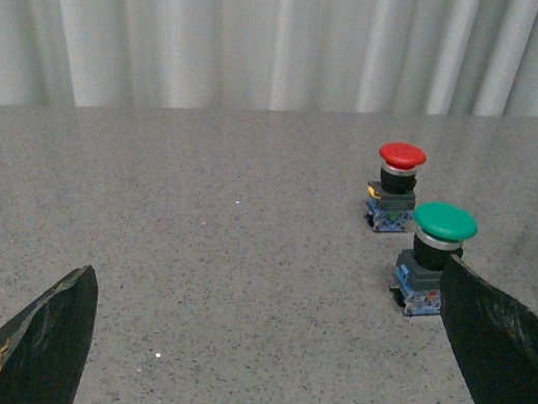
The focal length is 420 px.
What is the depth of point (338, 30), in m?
0.629
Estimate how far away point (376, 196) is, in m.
0.370
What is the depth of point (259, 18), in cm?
61.5
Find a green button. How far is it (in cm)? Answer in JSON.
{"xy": [444, 221], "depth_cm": 26.5}
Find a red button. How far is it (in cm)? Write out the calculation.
Pixel: (403, 156)
Edge pixels: (381, 156), (426, 156)
Size in pixels = 426 - 381 = 45 px
Actual size ≈ 3.6 cm
Depth = focal length · actual size / size in pixels = 420 · 3.6 / 45 = 33.6 cm
